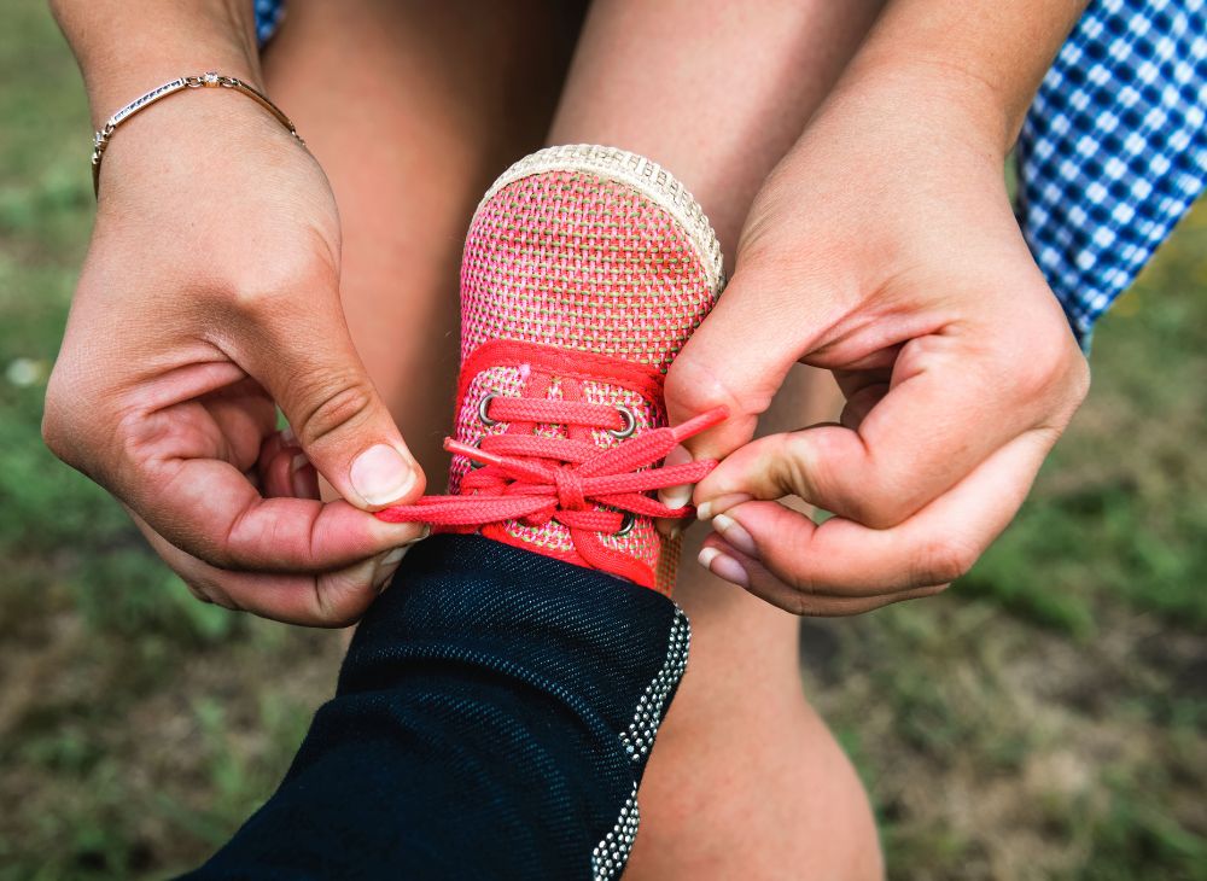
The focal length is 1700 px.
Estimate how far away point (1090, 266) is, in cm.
51.2
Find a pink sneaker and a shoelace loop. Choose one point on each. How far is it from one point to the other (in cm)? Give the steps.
Pink sneaker: pixel (577, 362), depth ≈ 44.6 cm
Shoelace loop: pixel (563, 471), depth ≈ 43.6 cm
Difference across the image ≈ 2.9 cm
Depth difference = 44.6 − 43.6 = 1.0 cm
Distance = √(difference across the image² + depth difference²) = √(2.9² + 1.0²) = 3.1 cm
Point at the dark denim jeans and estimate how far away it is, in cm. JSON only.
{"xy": [477, 728], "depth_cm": 38.5}
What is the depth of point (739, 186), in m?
0.479
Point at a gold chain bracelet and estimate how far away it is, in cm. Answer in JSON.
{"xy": [174, 89], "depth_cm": 45.4}
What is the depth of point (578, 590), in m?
0.424
